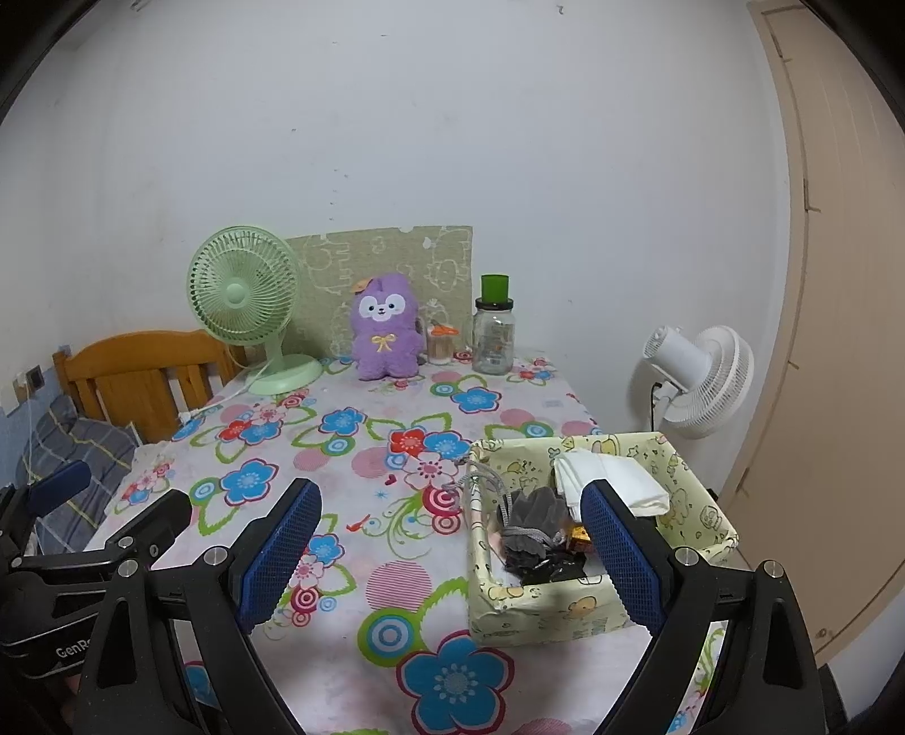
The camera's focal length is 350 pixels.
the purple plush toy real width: 126 mm
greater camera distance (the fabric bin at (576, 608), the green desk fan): the green desk fan
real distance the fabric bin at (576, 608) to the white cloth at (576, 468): 117 mm
